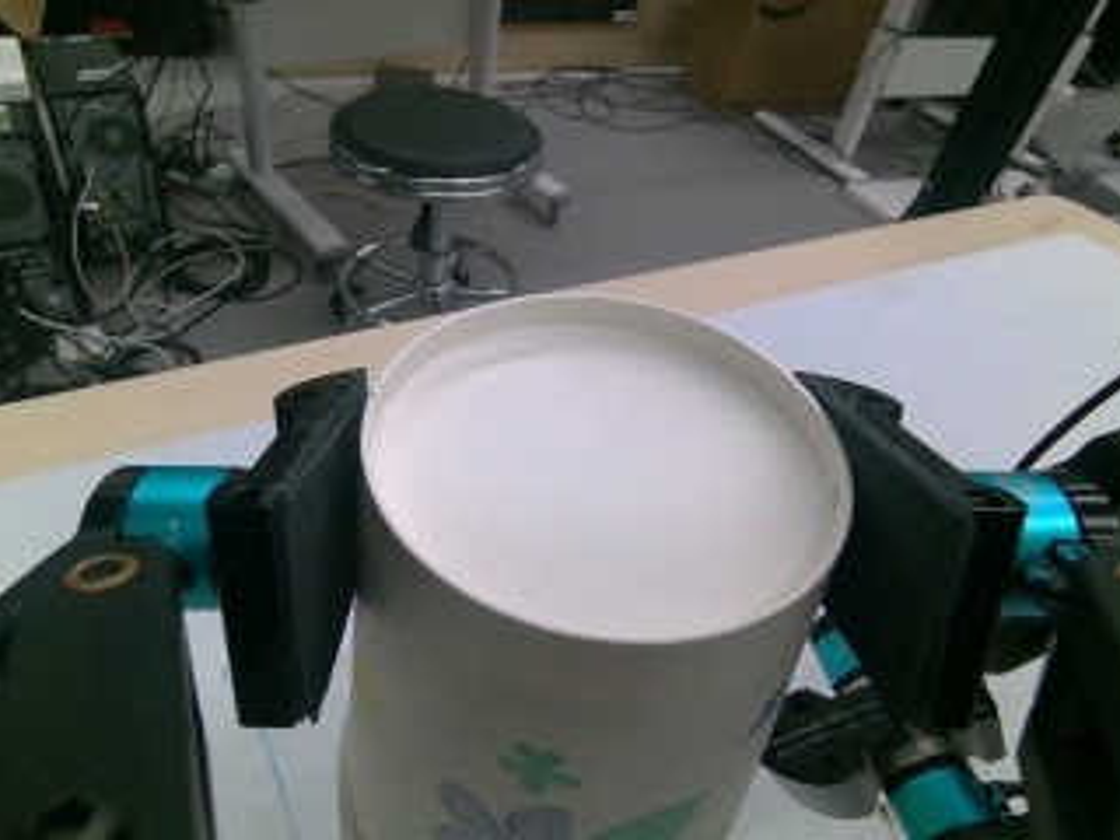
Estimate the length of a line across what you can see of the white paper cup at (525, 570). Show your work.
Actual size ≈ 4.8 cm
Opposite edges: (364, 560), (822, 590)
Size in pixels = sqrt((822 - 364)^2 + (590 - 560)^2) = 459 px
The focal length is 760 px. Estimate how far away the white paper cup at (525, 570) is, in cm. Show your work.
Depth = focal length * actual size / size in pixels = 760 * 4.8 / 459 = 7.9 cm
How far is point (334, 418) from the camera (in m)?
0.087
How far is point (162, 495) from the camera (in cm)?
7.8
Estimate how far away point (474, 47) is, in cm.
182.7
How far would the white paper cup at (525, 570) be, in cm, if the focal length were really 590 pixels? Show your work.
Depth = focal length * actual size / size in pixels = 590 * 4.8 / 459 = 6.2 cm
